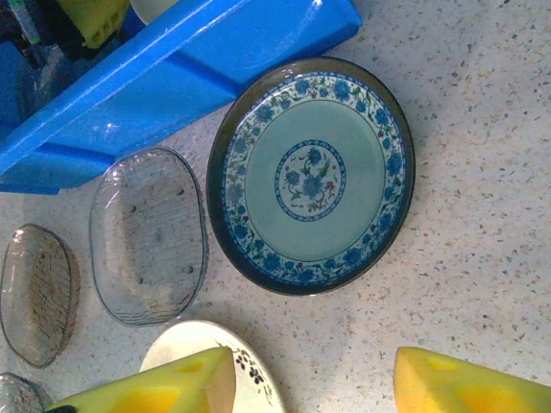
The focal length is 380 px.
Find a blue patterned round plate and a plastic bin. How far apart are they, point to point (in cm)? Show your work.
Blue patterned round plate: at (310, 181), depth ≈ 24.9 cm
Plastic bin: at (182, 67), depth ≈ 22.1 cm
Gap in the image plane ≈ 9.9 cm
Depth gap = 24.9 - 22.1 = 2.8 cm
Total distance = √(gap in the image plane² + depth gap²) = √(9.9² + 2.8²) = 10.3 cm
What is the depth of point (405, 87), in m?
0.223
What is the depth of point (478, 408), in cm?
7.2
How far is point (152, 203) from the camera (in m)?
0.331
